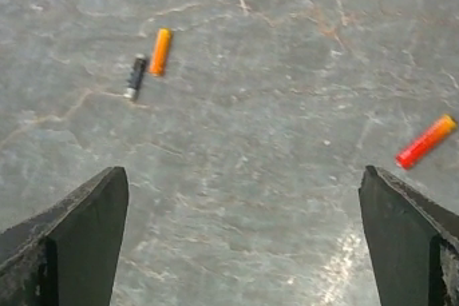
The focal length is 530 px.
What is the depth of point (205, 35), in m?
0.450
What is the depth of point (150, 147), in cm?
43.4
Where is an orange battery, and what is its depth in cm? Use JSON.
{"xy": [431, 136], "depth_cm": 32.5}
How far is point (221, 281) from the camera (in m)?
0.364
